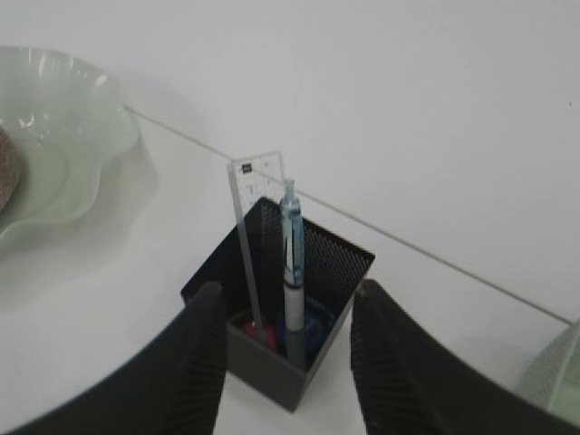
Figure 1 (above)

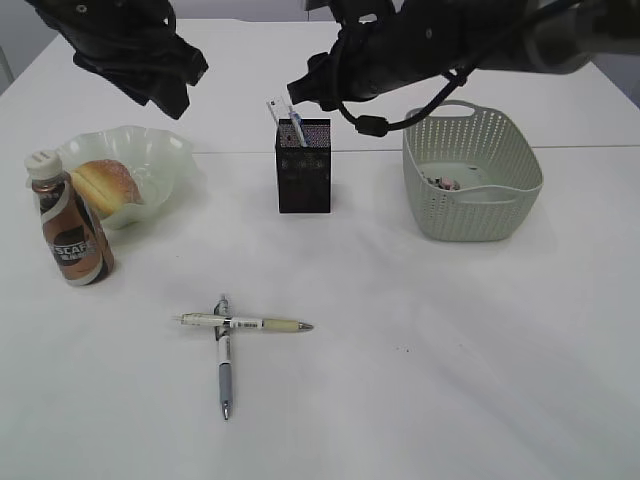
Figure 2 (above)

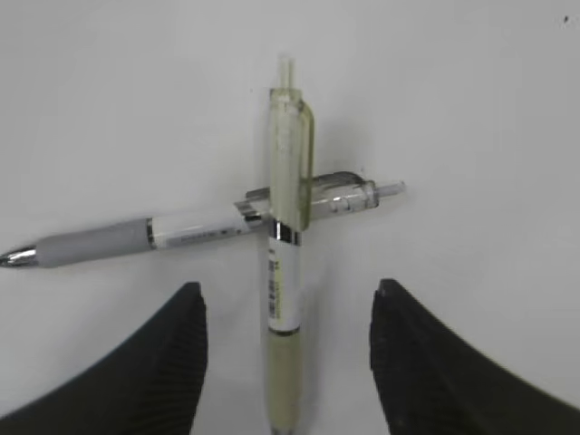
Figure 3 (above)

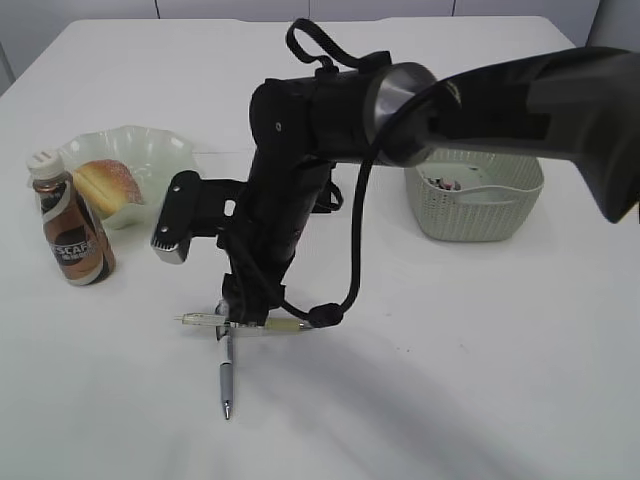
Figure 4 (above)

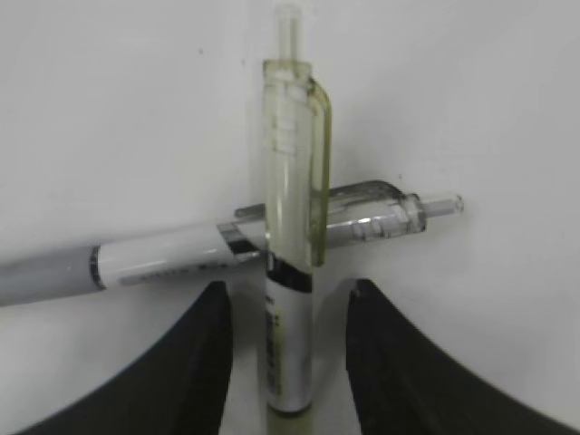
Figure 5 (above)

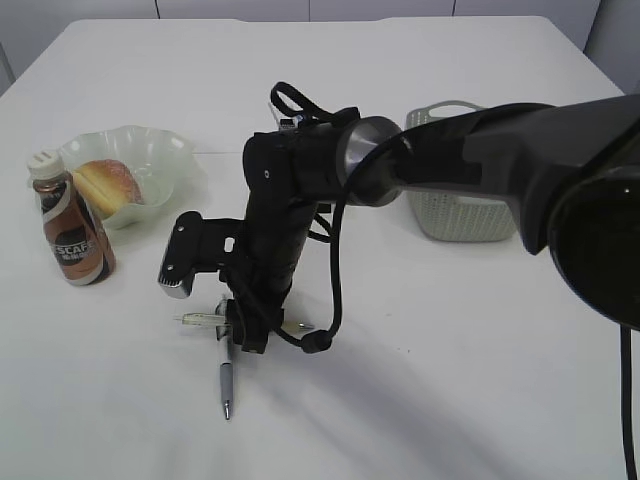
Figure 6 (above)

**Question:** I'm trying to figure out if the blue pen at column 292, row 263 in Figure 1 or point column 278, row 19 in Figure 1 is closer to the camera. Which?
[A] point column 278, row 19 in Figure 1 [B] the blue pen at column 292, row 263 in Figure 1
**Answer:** [B]

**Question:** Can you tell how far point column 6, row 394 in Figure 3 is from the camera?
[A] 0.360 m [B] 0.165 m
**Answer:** [B]

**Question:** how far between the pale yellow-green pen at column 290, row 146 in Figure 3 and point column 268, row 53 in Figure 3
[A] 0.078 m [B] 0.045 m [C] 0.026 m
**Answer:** [B]

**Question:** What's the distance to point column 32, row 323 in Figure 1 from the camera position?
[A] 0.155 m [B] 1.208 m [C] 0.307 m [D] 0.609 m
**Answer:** [C]

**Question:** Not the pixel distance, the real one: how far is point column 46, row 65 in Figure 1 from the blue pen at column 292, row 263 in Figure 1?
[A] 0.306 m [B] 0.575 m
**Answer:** [A]

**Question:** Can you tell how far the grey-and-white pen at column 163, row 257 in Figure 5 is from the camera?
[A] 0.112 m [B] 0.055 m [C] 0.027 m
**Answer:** [A]

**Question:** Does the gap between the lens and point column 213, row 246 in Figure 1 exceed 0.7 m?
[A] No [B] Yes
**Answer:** [A]

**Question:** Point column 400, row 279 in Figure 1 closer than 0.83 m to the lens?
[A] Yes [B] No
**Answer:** [A]

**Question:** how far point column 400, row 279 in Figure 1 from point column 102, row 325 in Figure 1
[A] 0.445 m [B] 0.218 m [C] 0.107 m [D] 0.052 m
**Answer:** [B]

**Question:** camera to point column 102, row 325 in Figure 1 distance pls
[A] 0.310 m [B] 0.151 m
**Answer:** [A]

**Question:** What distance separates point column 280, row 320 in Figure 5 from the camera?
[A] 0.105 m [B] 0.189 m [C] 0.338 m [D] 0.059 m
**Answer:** [A]

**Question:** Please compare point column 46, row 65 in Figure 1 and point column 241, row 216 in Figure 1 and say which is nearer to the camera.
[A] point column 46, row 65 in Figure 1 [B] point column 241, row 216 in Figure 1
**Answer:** [B]

